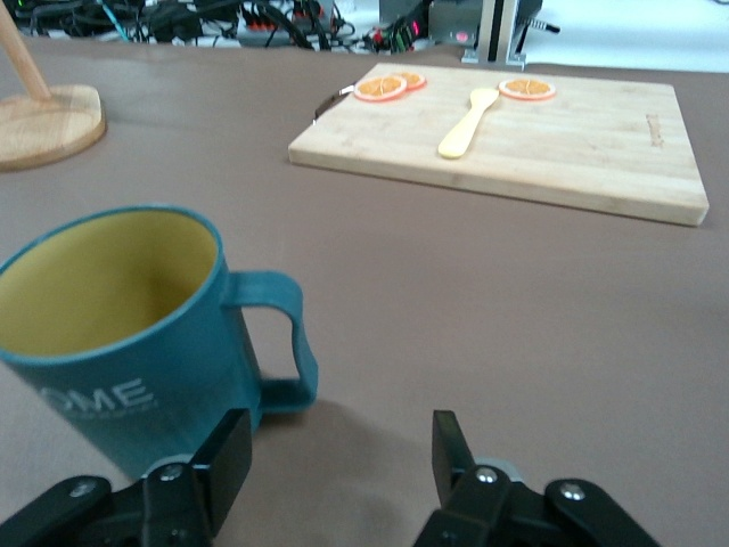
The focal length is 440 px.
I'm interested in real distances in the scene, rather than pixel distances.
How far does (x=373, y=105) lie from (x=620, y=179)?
0.805 ft

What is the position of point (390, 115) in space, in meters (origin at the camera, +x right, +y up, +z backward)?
(0.022, 0.161, -0.435)

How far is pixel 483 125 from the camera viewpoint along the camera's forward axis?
0.407 metres

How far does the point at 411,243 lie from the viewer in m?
0.312

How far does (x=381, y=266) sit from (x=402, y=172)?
110mm

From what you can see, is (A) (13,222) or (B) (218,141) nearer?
(A) (13,222)

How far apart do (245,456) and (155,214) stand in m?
0.105

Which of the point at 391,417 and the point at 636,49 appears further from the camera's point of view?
the point at 636,49

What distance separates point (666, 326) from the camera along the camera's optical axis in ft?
0.808

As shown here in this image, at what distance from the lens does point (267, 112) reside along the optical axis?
1.633 ft

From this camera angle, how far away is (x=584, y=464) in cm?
19.2

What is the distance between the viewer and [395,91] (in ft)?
1.521

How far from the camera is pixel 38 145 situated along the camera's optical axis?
443 millimetres

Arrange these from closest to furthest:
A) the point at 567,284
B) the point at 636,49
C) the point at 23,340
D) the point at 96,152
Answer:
the point at 23,340 < the point at 567,284 < the point at 96,152 < the point at 636,49

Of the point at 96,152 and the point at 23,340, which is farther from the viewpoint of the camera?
the point at 96,152

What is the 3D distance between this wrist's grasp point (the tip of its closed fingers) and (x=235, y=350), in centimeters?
5.5

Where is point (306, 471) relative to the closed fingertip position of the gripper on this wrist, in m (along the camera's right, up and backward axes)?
(-0.017, -0.024, -0.032)

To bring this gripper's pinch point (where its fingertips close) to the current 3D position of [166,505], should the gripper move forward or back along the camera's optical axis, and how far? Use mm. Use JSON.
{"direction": "back", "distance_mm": 63}

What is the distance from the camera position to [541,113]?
42.3cm

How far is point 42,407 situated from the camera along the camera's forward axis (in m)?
0.227

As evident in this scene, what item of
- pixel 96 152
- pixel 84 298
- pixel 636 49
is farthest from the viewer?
pixel 636 49

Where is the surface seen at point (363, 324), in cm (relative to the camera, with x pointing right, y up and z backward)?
(-0.2, -2.7, -25.9)

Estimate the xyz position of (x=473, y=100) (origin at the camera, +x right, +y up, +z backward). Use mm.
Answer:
(104, 175, -434)

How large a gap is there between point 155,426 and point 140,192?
0.286m

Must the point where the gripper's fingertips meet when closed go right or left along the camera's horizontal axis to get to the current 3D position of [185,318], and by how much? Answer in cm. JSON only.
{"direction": "left", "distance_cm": 4.8}

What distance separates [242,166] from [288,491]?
0.303 metres

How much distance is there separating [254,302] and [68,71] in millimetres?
710
